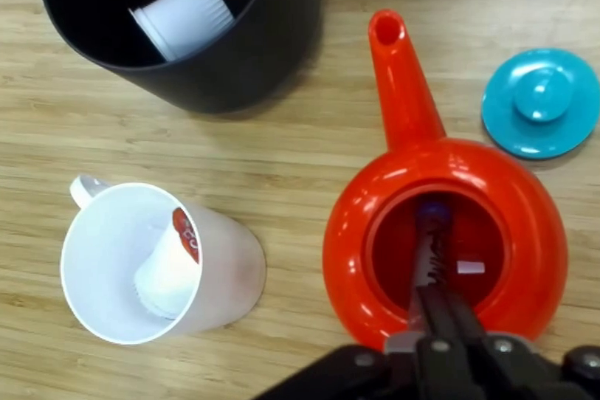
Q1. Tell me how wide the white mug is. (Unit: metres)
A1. 0.07 m

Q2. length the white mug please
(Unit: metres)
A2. 0.10 m

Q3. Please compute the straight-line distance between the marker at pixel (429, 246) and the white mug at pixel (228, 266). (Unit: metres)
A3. 0.10 m

